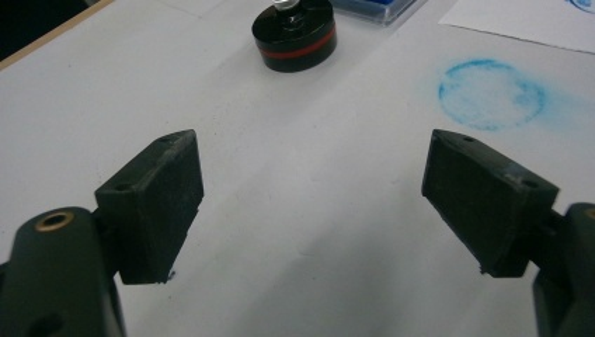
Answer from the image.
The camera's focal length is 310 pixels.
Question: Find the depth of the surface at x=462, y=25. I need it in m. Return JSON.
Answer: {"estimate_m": 0.183}

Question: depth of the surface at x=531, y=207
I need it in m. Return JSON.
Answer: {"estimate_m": 0.068}

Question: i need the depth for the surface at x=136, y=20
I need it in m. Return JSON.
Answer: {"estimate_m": 0.305}

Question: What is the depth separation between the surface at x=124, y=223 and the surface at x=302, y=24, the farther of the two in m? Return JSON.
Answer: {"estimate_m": 0.114}

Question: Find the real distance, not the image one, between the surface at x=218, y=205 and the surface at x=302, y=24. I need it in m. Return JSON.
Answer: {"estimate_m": 0.118}

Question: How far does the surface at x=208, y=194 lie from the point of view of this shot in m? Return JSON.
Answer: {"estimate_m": 0.156}

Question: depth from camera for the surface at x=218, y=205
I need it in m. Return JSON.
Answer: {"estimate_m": 0.150}

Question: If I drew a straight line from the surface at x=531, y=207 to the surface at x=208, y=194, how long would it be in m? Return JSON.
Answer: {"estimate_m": 0.132}

